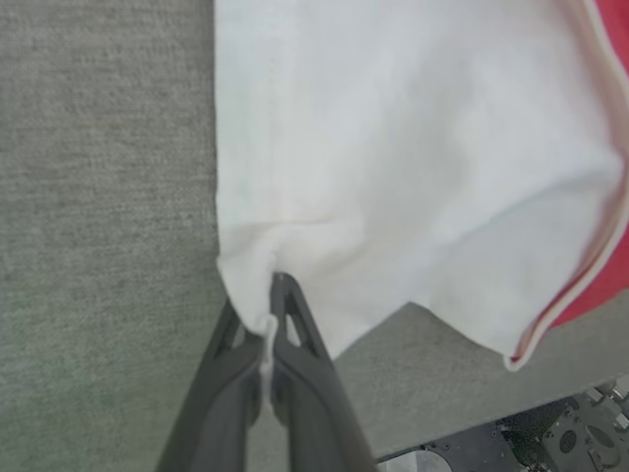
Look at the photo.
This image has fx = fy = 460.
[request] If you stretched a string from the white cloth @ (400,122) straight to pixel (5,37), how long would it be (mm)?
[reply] 88 mm
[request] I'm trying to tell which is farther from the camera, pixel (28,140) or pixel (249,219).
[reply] Pixel (249,219)
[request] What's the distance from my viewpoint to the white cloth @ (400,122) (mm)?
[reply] 118 mm
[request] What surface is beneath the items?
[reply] A grey-green, fabric-like surface
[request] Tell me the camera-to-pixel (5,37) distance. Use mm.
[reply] 79 mm
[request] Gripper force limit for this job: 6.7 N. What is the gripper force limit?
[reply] 6.7 N
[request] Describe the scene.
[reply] A dark two-fingered gripper is pinching the edge of a white cloth over a grey-green fabric-like surface. Red material with a pale edge shows along the right side of the cloth. Some metal and dark parts are visible beyond the surface in the bottom right corner.
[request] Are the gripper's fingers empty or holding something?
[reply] They are holding a pinched bit of fabric.
